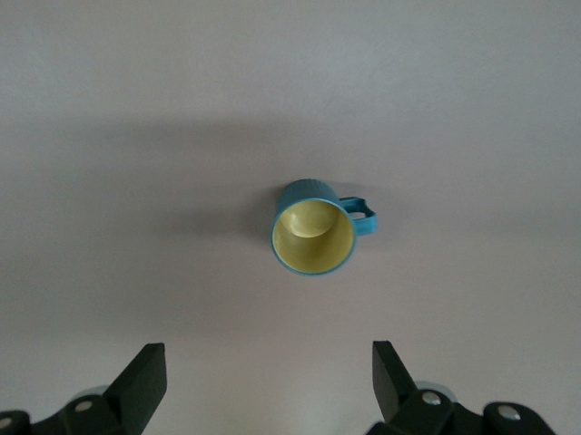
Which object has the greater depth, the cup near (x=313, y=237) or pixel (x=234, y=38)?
The cup near (x=313, y=237).

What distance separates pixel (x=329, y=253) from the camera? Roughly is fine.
38 centimetres.

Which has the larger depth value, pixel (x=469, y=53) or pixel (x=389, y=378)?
Pixel (x=469, y=53).

